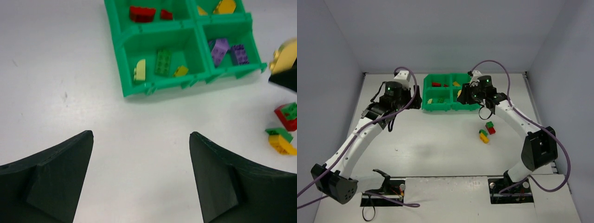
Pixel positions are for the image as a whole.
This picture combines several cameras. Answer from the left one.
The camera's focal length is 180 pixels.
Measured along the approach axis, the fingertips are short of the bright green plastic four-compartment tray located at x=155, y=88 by 18.4 cm.
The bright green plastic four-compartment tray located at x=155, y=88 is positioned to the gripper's right.
